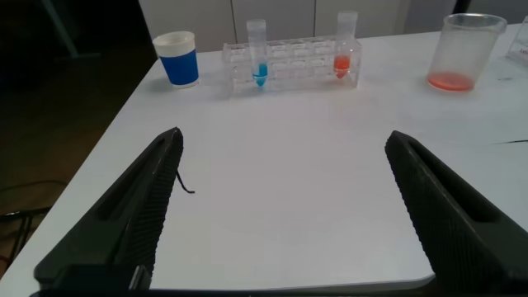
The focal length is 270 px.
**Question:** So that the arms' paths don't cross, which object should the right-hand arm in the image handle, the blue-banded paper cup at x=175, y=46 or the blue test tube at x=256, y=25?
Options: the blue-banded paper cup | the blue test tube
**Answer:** the blue test tube

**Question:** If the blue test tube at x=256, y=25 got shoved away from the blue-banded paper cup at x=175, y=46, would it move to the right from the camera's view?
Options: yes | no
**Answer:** yes

